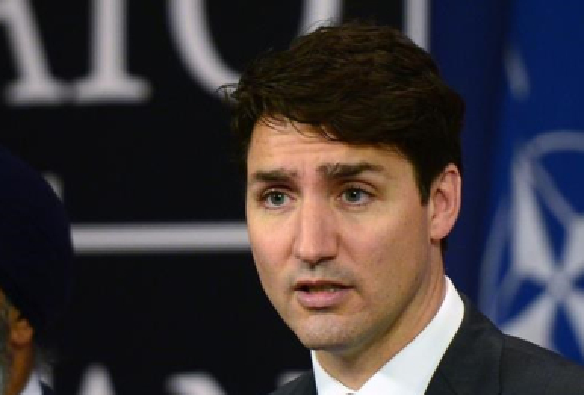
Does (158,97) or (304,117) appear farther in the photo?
(158,97)

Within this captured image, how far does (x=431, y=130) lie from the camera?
471 cm

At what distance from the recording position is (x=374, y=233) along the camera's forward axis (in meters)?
4.61

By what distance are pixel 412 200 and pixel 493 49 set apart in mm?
3082

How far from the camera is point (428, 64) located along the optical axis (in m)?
4.83

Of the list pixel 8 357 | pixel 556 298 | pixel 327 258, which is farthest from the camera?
pixel 556 298

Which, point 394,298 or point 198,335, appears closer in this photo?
point 394,298

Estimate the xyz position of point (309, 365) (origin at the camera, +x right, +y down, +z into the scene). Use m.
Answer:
(0.04, 0.38, 7.94)

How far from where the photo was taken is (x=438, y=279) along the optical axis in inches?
191

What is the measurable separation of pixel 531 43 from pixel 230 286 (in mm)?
937

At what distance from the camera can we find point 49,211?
6411 mm

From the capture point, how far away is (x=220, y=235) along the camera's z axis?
8.05 m

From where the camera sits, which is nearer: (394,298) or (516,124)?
(394,298)

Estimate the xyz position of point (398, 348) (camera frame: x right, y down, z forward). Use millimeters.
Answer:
(144, 205, 4771)

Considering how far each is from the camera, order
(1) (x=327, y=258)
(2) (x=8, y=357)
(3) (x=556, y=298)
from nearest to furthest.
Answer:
(1) (x=327, y=258) < (2) (x=8, y=357) < (3) (x=556, y=298)

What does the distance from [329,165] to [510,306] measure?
3078 millimetres

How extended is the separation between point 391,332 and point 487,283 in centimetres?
293

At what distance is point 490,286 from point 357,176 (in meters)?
3.07

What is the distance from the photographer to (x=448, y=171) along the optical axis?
4.83 m

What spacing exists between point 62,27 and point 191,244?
61 cm

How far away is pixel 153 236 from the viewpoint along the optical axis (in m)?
8.15

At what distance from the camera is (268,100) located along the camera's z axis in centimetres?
475

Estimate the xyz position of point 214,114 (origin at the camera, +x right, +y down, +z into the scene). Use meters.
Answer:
(-0.18, -0.19, 8.11)
